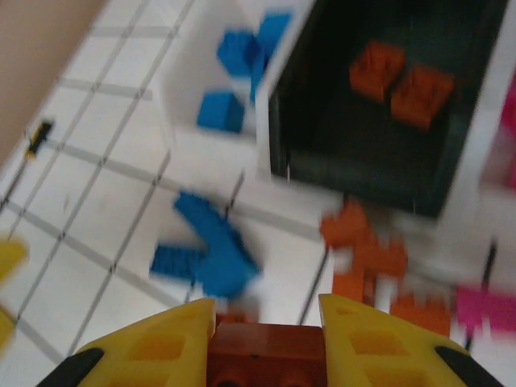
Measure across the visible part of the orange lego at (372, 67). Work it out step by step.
Real size ≈ 3.7 cm
Edges: (357, 58), (395, 80)
Size in pixels = √((395 - 357)² + (80 - 58)²) = 44 px
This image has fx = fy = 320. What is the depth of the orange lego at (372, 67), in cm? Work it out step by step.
Depth = focal length · real size / size in pixels = 320 · 3.7 / 44 = 26.9 cm
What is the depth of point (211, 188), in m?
0.310
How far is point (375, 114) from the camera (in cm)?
26.5
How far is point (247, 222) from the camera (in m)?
0.281
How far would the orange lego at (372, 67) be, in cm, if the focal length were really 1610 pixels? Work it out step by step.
Depth = focal length · real size / size in pixels = 1610 · 3.7 / 44 = 135.4 cm
